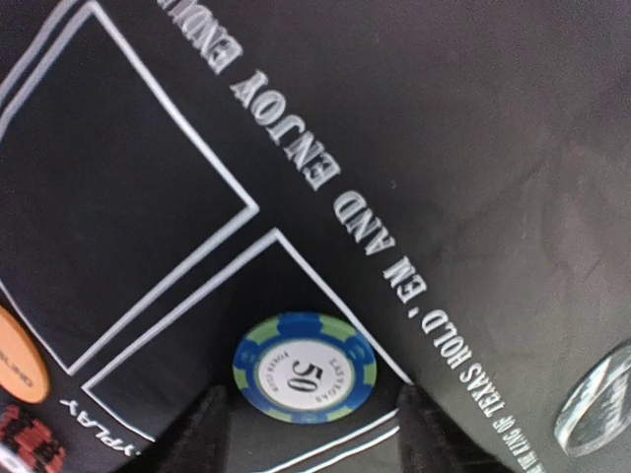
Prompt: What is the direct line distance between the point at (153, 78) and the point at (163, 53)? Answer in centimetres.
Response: 0.6 centimetres

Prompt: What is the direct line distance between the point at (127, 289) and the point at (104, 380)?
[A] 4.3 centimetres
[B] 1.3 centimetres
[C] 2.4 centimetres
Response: [A] 4.3 centimetres

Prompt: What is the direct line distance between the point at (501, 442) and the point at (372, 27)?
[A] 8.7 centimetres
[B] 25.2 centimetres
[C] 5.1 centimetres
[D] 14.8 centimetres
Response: [D] 14.8 centimetres

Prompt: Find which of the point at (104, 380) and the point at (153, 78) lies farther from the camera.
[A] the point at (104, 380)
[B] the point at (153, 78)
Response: [A] the point at (104, 380)

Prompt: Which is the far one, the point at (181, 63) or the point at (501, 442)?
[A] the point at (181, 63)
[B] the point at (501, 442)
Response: [B] the point at (501, 442)

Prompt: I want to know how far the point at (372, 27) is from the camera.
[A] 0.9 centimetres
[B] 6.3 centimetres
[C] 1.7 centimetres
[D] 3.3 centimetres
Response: [B] 6.3 centimetres

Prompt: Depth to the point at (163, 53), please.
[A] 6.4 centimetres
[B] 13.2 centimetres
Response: [A] 6.4 centimetres

